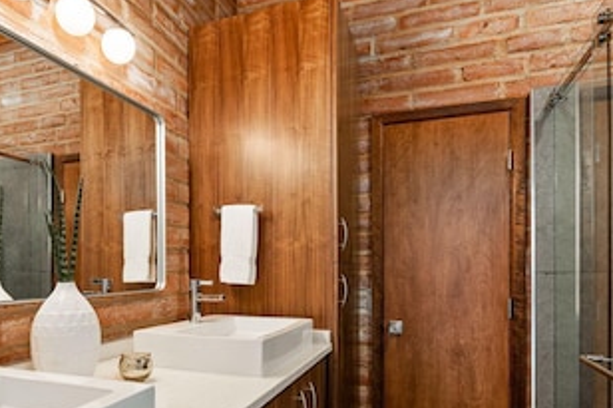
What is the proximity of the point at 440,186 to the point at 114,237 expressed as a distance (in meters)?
1.62

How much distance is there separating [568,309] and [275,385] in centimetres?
146

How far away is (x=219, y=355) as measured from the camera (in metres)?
1.42

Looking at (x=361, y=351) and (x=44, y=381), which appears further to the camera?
(x=361, y=351)

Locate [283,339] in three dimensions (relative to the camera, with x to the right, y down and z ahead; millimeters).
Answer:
(-88, 469, 1579)

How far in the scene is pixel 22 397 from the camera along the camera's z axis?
87 centimetres

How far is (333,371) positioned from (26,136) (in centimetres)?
144

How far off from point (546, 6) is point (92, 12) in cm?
205

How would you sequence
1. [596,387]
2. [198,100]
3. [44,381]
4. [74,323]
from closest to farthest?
[44,381] → [74,323] → [596,387] → [198,100]

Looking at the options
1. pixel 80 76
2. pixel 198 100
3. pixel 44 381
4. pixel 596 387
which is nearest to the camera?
pixel 44 381

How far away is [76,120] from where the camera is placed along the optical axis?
1.52 metres

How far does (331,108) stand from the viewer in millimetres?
2104

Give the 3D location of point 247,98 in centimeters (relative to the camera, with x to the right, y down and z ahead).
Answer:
(-29, -46, 222)

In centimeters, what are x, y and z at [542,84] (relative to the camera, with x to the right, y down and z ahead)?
(108, -53, 250)

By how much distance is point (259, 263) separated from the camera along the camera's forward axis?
2.14 meters

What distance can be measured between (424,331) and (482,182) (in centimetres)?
79

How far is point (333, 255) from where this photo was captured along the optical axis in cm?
204

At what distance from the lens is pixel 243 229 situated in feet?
6.81

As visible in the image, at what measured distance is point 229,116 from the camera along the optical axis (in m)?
2.24

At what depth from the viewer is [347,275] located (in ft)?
7.52

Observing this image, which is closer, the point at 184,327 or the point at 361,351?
the point at 184,327

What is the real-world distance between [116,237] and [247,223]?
0.59 meters

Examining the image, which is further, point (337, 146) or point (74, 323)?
point (337, 146)
